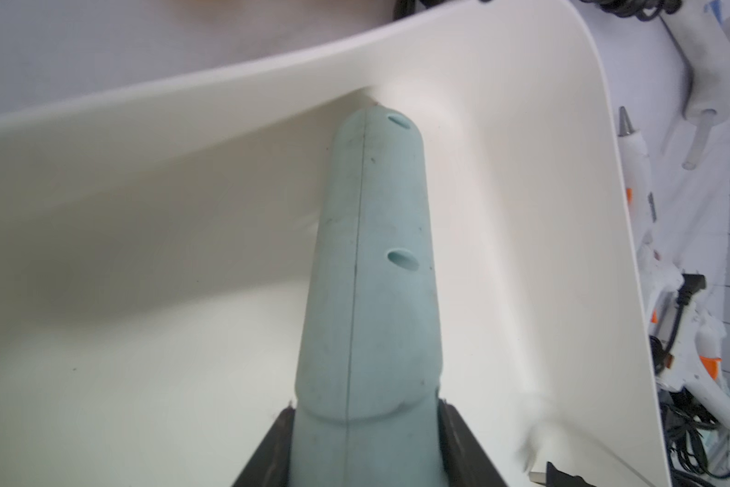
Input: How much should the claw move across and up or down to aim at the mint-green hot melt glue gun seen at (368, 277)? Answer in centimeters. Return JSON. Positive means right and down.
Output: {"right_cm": 0, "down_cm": -4}
